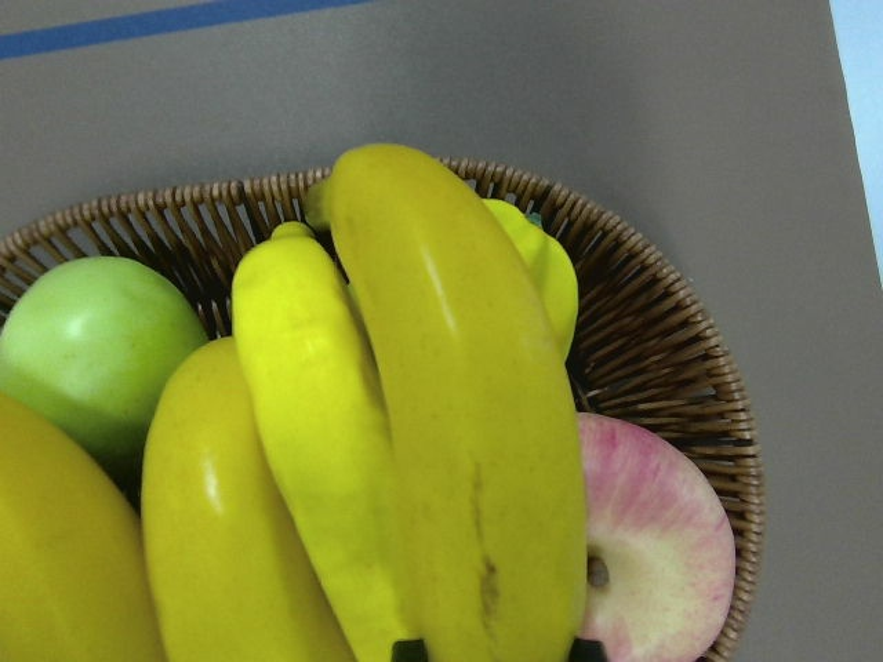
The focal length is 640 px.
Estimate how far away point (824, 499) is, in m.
0.266
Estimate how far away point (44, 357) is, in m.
0.188
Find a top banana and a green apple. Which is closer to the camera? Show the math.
Top banana: pixel (473, 378), depth: about 10.6 cm
Green apple: pixel (97, 338), depth: about 19.1 cm
Compare the depths: 10.6 < 19.1
Answer: top banana
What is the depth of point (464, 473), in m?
0.105
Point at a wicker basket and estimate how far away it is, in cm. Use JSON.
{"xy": [651, 364], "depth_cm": 24.6}
